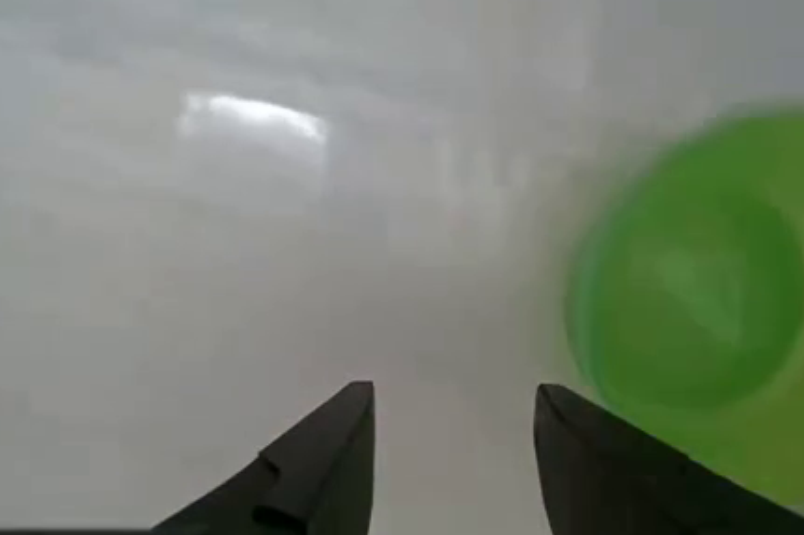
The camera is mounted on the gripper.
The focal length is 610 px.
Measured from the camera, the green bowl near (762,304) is twenty-three centimetres away.
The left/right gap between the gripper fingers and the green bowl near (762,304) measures thirteen centimetres right.
